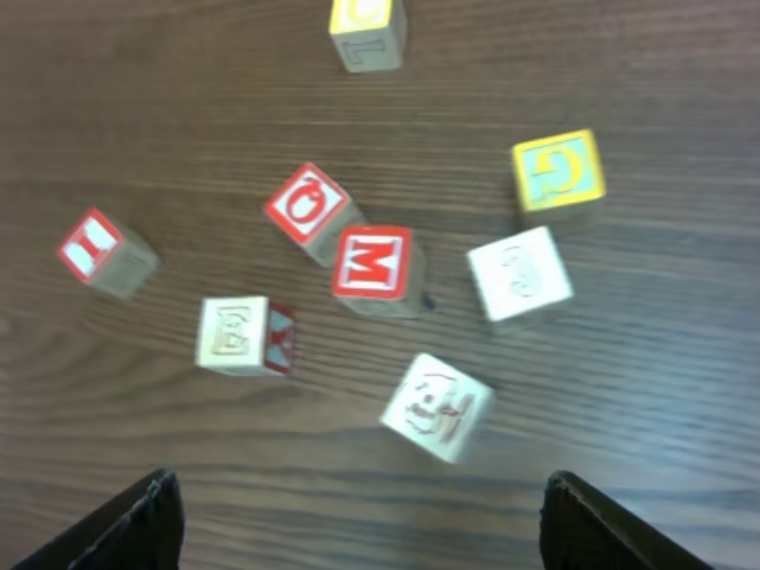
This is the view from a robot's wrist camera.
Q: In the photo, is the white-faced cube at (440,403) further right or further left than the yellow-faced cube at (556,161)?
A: Left
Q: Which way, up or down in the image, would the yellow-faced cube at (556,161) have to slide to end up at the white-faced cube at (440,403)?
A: Down
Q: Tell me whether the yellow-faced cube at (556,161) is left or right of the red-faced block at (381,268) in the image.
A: Right
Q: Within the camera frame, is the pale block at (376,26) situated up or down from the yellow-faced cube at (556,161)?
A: Up
